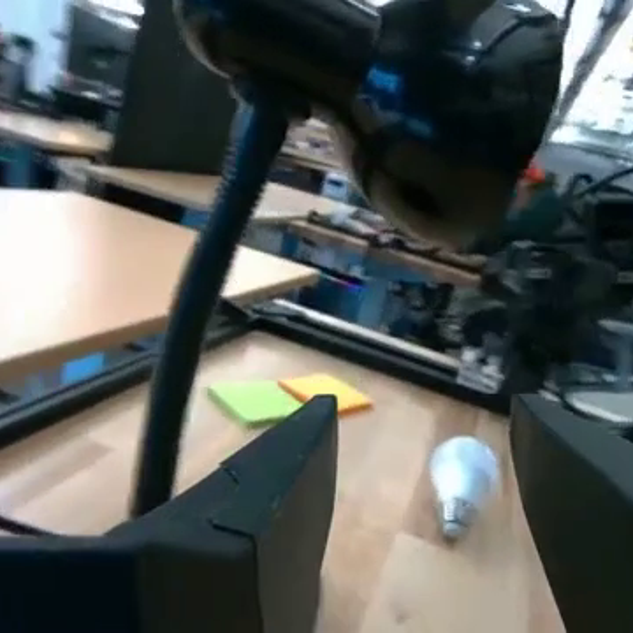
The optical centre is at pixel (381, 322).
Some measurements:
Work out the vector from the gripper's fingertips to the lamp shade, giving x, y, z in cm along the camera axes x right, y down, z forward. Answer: (0.8, -12.0, 12.5)
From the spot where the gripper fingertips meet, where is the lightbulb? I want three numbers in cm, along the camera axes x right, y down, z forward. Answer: (5.9, 9.4, 35.4)
